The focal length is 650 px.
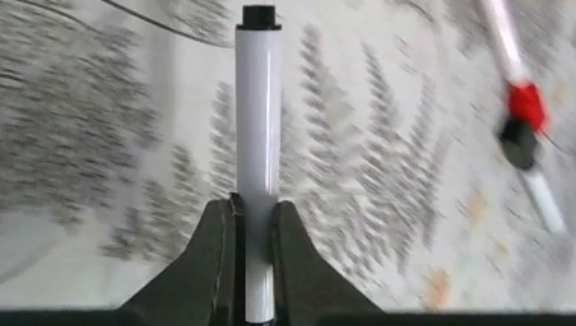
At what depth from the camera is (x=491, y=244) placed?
32.0cm

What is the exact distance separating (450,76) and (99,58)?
0.521ft

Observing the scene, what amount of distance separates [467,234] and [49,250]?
0.670 ft

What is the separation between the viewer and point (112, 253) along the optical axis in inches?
6.24

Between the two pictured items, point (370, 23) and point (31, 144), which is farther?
point (370, 23)

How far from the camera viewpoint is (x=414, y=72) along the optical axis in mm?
242

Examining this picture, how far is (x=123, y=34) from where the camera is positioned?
148 mm

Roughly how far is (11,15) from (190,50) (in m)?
0.047

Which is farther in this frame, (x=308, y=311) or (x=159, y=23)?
(x=159, y=23)

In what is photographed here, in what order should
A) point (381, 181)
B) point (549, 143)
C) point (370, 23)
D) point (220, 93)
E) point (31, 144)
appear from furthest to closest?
point (549, 143)
point (381, 181)
point (370, 23)
point (220, 93)
point (31, 144)

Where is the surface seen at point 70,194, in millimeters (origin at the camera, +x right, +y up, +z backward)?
(-49, -7, -147)

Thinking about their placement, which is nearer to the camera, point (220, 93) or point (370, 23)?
point (220, 93)

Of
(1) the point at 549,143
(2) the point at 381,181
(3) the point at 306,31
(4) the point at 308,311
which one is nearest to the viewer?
(4) the point at 308,311

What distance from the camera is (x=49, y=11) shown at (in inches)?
5.28

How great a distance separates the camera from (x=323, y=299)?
89 millimetres

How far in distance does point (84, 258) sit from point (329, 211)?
0.297 ft

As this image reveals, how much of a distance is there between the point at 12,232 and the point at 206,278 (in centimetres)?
6.4

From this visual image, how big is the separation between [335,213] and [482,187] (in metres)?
0.107

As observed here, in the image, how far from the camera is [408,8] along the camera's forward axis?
0.756ft

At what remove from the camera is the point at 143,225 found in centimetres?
16.3

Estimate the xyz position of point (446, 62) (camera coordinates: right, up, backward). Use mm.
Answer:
(62, 40, -258)

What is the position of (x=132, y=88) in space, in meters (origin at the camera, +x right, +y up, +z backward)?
(-0.037, 0.018, -0.153)

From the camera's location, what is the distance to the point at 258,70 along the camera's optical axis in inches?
4.91
